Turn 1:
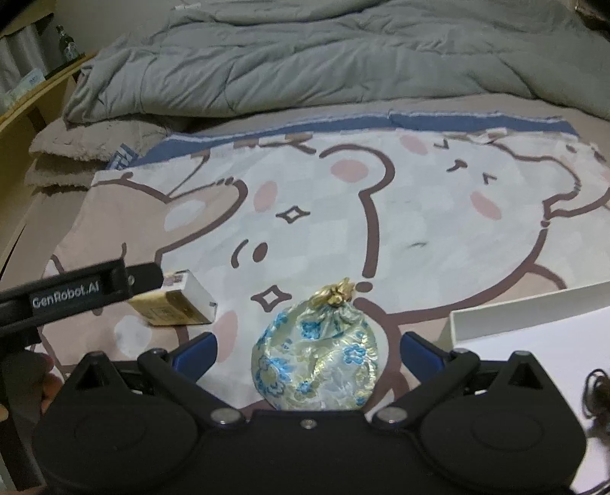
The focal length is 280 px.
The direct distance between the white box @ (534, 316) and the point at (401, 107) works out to 44 centimeters.
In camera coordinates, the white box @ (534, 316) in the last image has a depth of 17 centimeters.
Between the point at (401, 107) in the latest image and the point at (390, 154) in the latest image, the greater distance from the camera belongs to the point at (401, 107) in the latest image.
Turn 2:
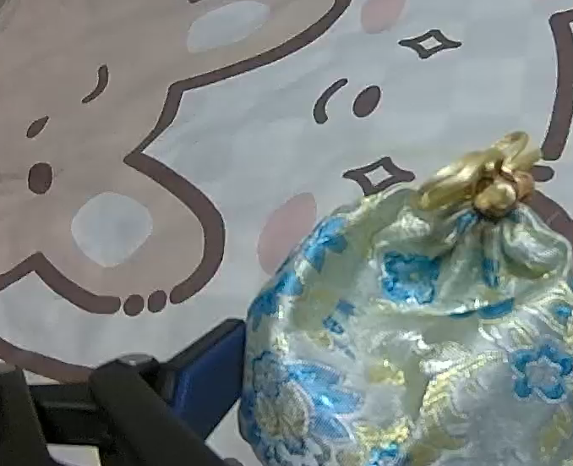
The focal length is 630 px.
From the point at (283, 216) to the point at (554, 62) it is 18 centimeters.
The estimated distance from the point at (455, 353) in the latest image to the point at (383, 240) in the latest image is 3 centimeters.
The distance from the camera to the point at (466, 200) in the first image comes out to 28 centimeters.
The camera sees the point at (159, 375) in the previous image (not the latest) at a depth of 7 centimeters.
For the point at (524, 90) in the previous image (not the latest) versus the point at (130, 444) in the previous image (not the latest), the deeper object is the point at (524, 90) in the previous image (not the latest).
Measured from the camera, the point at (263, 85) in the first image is 48 centimeters away.
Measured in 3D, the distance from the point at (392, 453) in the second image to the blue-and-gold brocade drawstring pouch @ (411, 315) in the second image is 3 centimeters.
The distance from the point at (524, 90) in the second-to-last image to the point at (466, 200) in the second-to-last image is 49 centimeters.
